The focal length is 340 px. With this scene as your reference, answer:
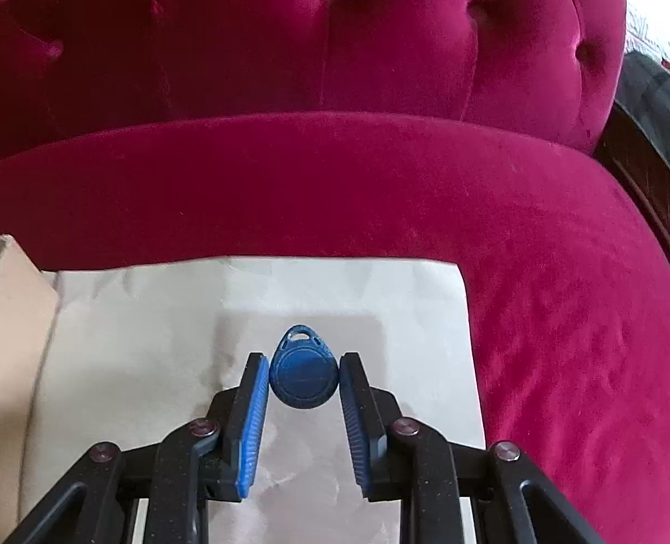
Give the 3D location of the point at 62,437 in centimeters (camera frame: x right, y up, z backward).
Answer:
(-15.4, -9.6, -12.9)

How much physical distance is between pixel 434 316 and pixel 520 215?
0.144 m

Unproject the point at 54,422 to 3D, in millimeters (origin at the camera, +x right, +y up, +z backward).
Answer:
(-162, -90, -133)

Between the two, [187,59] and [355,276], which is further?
[187,59]

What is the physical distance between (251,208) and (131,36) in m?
0.274

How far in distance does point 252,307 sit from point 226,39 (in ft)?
0.970

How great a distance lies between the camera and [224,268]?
7.22 inches

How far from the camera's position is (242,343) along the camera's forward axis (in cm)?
17.1

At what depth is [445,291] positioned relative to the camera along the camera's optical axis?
0.199 m

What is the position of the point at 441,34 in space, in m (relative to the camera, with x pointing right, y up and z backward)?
(0.126, 0.267, -0.299)

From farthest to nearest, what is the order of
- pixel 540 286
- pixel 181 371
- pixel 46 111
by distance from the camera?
1. pixel 46 111
2. pixel 540 286
3. pixel 181 371

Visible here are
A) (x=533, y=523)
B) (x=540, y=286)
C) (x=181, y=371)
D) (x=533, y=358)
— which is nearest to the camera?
(x=533, y=523)

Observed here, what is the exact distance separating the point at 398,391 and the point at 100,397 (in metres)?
0.167

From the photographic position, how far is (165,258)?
0.206m

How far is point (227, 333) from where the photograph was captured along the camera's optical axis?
173 mm

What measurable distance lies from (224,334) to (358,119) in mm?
263

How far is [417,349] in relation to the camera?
0.596ft

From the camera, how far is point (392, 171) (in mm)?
275

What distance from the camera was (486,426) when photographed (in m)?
0.161

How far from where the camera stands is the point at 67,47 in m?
0.247

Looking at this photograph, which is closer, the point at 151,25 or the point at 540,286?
the point at 540,286

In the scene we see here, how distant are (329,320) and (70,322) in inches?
6.71

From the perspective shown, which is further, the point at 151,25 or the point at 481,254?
the point at 151,25
